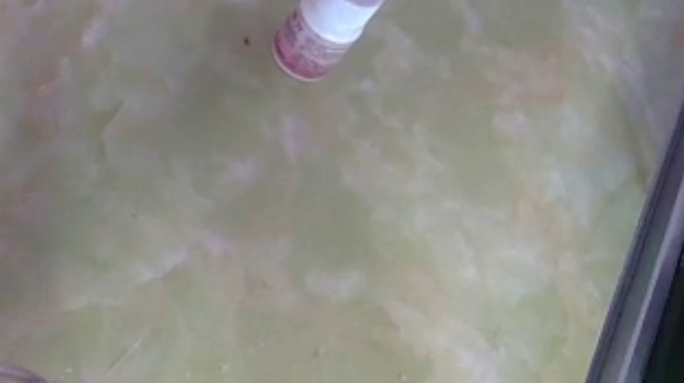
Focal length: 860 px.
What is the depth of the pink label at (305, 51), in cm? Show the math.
Real size ≈ 2.6 cm
Edges: (279, 32), (329, 68)
Size in the image = √((329 − 279)² + (68 − 32)²) = 62 px
Depth = focal length × real size ÷ size in the image = 860 × 2.6 ÷ 62 = 36.1 cm
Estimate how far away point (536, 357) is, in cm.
35.0
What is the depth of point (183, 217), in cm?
31.9
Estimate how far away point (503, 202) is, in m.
0.383
